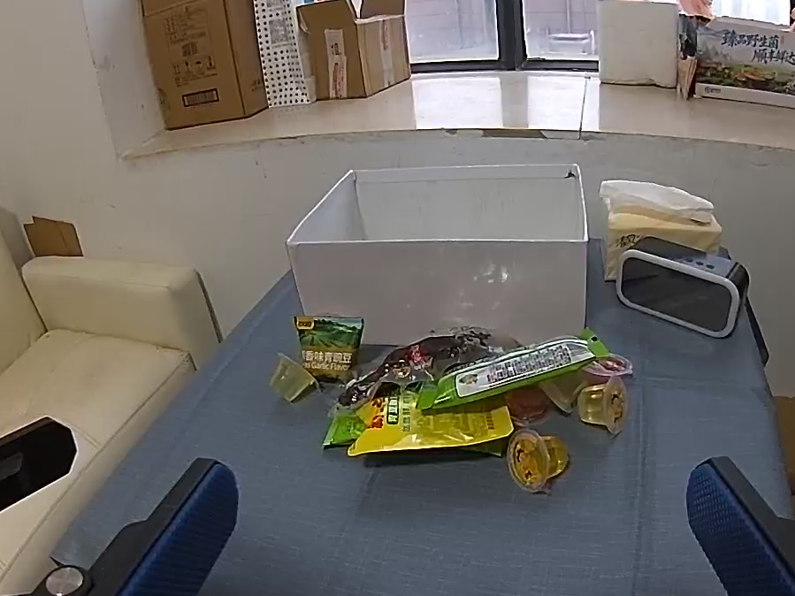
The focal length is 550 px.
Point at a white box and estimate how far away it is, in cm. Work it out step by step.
Location: (415, 252)
Endpoints: (289, 257), (586, 253)
Apparent size = √((586 - 289)² + (257 - 253)²) = 297 px
Physical size ≈ 27.8 cm
Distance = focal length · physical size / apparent size = 550 · 27.8 / 297 = 51.5 cm
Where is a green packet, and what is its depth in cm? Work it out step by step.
Location: (503, 372)
Endpoints: (418, 398), (601, 343)
Apparent size = √((601 - 418)² + (398 - 343)²) = 191 px
Physical size ≈ 15.0 cm
Distance = focal length · physical size / apparent size = 550 · 15.0 / 191 = 43.2 cm
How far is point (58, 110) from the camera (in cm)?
90.1
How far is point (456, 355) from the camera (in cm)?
45.6
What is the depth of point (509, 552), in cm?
34.5
